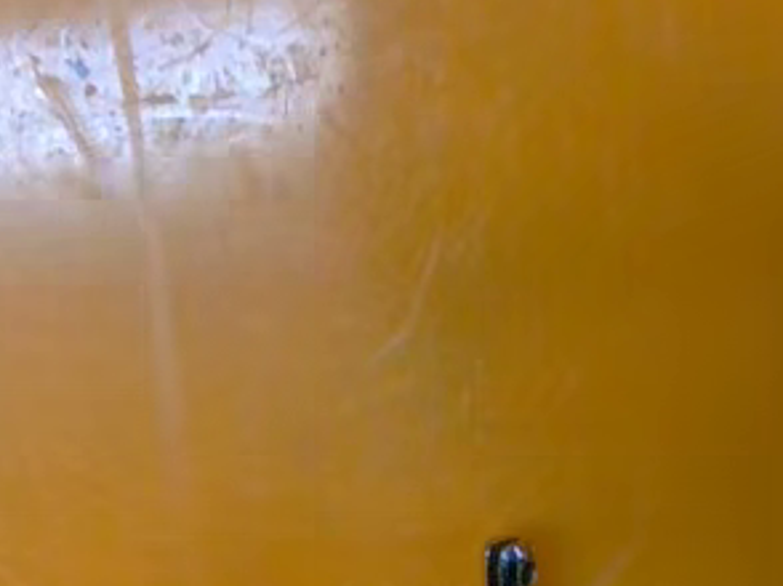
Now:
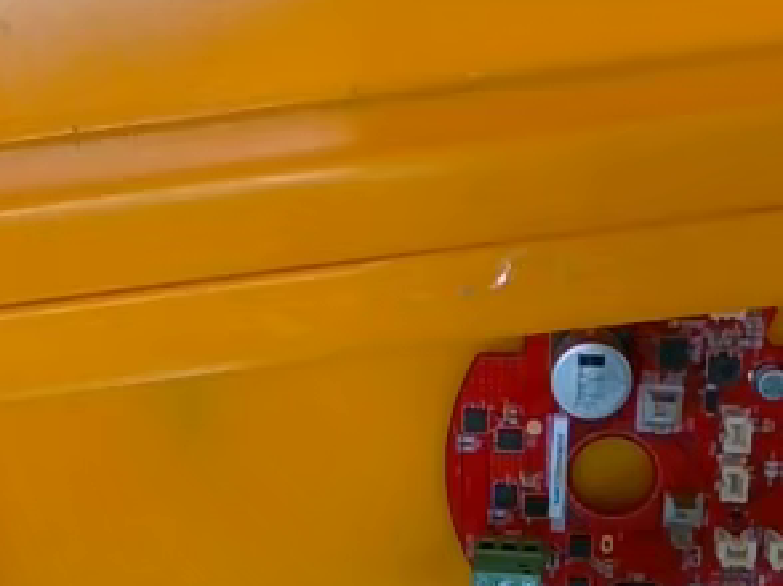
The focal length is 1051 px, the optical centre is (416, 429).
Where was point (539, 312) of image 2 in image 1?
out of view
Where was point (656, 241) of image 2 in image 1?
out of view
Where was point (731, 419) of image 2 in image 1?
out of view
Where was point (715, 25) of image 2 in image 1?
out of view
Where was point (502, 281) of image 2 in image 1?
out of view
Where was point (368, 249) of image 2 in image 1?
out of view
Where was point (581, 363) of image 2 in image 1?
out of view
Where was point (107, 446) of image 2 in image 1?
out of view
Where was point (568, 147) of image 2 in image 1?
out of view
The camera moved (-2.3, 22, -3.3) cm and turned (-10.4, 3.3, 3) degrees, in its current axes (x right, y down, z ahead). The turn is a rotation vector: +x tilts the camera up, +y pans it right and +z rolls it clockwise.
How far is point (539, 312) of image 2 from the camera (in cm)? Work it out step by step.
In image 1: out of view, so can't triangulate
Estimated depth ≈ 16.2 cm
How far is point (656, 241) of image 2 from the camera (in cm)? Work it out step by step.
In image 1: out of view, so can't triangulate
Estimated depth ≈ 15.8 cm
